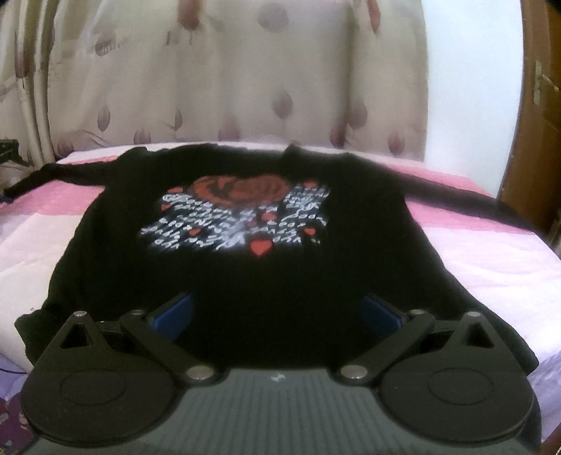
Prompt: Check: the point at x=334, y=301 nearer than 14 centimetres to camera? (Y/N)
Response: N

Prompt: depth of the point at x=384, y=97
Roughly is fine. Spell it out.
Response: Fifty-four centimetres

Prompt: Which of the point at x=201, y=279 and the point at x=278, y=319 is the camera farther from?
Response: The point at x=201, y=279

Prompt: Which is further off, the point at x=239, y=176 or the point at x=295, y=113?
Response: The point at x=295, y=113

